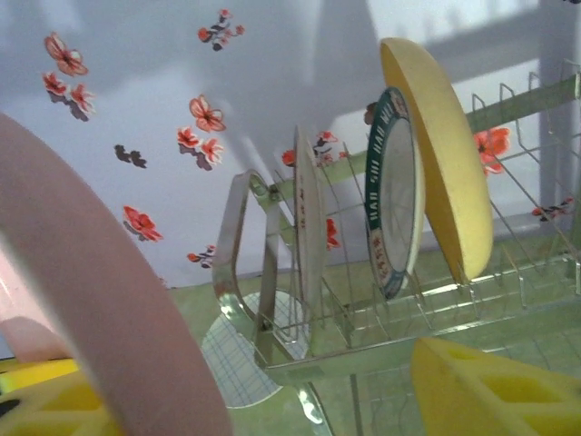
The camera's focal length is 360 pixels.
Input: lateral offset of the yellow plate at (458, 211) from the end effector's fingertips. (Unit: inches) Reply in plain English.
Output: About 3.6 in to the right, I think.
Input: lateral offset of the dish rack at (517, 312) from the end effector's fingertips. (Unit: inches) Reply in plain English.
Output: About 5.4 in to the right, I think.
Input: Along the gripper's pointing direction, would the yellow plate at (458, 211) lie beyond a 9.4 in advance? (Y/N)
Output: N
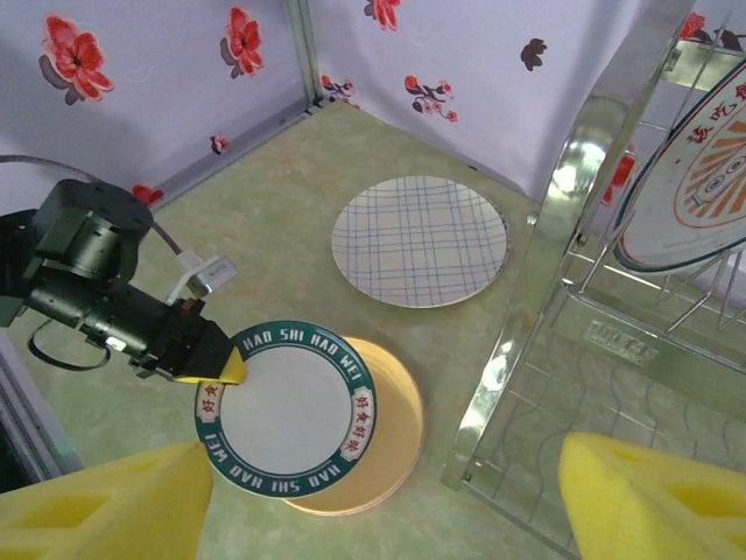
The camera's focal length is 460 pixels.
Input: lateral offset of the yellow plate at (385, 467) from the end effector's fingertips. (Unit: inches) Reply in plain English.
Output: About 0.3 in to the right, I think.
Input: lateral offset of the dish rack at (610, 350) from the end effector's fingertips. (Unit: inches) Reply in plain English.
Output: About 4.1 in to the right, I think.
Input: Along the gripper's pointing direction, would the yellow plate lie beyond a 6 in advance? (Y/N)
Output: Y
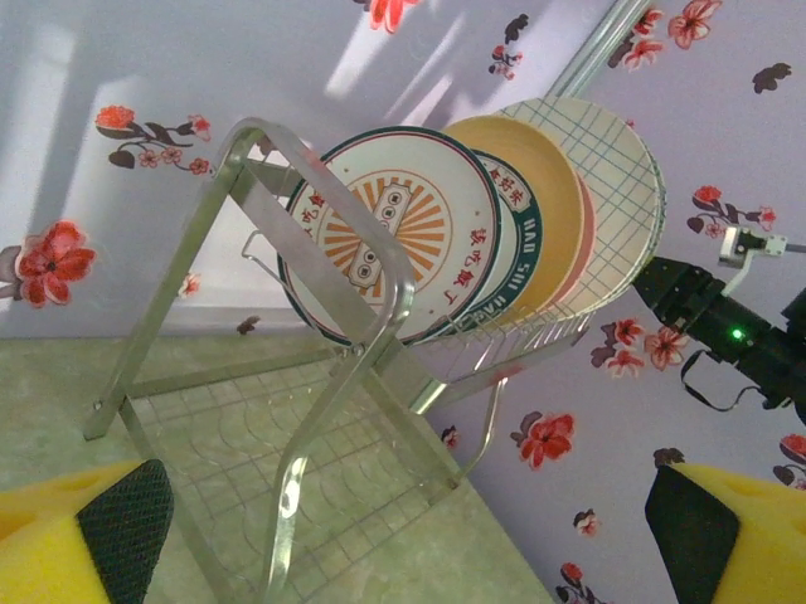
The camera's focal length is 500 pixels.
Input: lateral offset of the plate at (418, 179) from the end effector's fingertips. (Unit: inches) Reply in plain English.
Output: About 0.2 in to the right, I think.
Input: Along the gripper's pointing direction, would the plate at (418, 179) lie beyond a 23 in advance? (Y/N)
Output: N
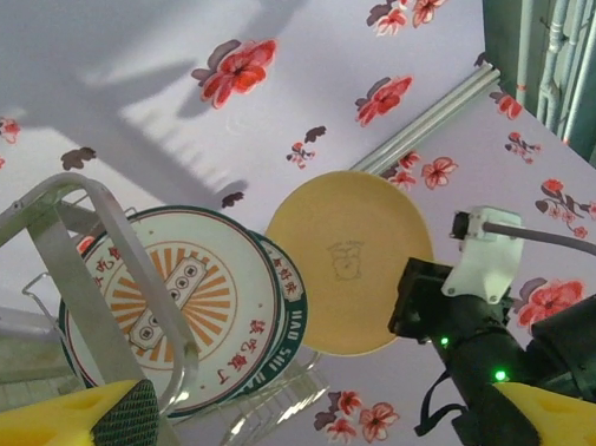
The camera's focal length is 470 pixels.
Input: lateral offset of the dish rack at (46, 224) from the end effector's fingertips. (Unit: inches) Reply in plain English.
Output: About 8.6 in to the left, I think.
Input: Along the gripper's pointing direction, would the dish rack lie beyond a 20 in advance? (Y/N)
Output: N
